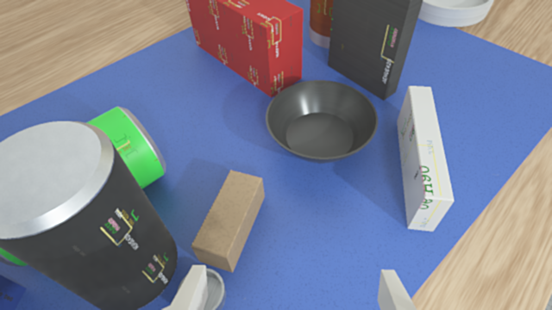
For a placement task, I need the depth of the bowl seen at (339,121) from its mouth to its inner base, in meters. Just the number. 0.025
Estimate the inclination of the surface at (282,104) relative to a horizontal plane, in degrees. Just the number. 60
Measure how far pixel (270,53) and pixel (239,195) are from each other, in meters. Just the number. 0.143
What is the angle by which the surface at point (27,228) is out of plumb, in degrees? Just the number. 45
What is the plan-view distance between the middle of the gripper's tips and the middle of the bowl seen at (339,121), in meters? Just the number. 0.163
